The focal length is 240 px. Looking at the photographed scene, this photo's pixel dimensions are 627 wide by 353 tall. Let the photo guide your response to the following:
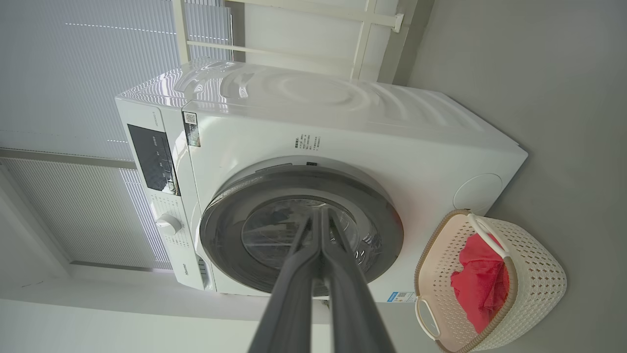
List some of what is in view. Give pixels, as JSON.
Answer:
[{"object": "slatted blinds", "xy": [73, 73]}]

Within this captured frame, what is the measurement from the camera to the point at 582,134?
0.322 metres
